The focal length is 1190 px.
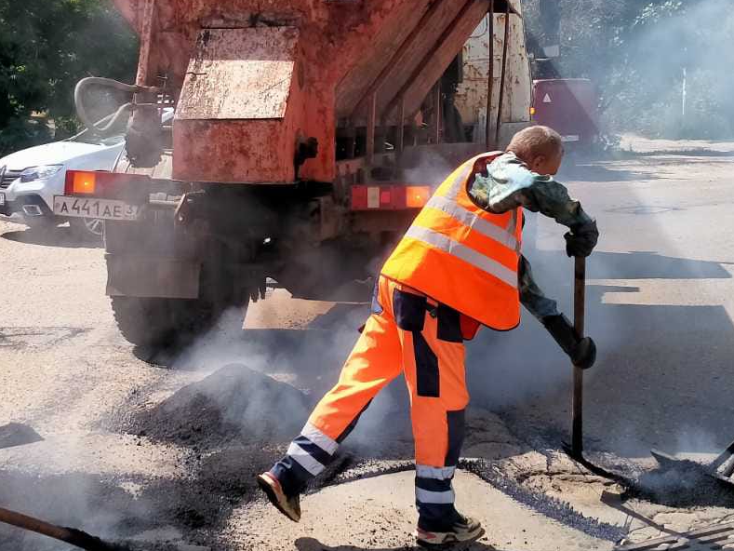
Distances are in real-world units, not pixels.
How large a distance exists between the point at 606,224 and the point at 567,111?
25.1ft

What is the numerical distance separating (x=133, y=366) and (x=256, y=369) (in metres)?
0.75

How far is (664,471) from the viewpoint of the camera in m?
5.08

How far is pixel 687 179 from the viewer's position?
782 inches

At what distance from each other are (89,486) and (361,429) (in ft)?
4.73

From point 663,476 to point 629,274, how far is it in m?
5.43

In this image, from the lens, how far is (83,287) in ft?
30.8

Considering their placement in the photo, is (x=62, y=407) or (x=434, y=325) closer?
(x=434, y=325)

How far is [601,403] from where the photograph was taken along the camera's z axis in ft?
20.4

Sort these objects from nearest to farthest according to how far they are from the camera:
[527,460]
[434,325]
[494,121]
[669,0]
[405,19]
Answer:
[434,325]
[527,460]
[405,19]
[494,121]
[669,0]

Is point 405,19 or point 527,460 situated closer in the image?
point 527,460

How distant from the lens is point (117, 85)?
251 inches

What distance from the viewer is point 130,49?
795 inches

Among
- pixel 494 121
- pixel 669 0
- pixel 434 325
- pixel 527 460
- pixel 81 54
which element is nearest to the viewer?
pixel 434 325

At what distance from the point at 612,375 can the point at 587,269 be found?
402 cm

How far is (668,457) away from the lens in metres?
5.30

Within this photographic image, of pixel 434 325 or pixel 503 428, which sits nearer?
pixel 434 325

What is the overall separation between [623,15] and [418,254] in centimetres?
2578

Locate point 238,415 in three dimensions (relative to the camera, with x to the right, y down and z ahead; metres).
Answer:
(-0.62, 0.68, 5.80)

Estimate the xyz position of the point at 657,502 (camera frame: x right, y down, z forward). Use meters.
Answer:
(1.15, 0.90, 4.75)

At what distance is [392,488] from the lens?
4.92 m

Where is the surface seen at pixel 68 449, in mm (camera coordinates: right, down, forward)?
(-1326, 769, 5301)

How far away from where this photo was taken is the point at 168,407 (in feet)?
19.3
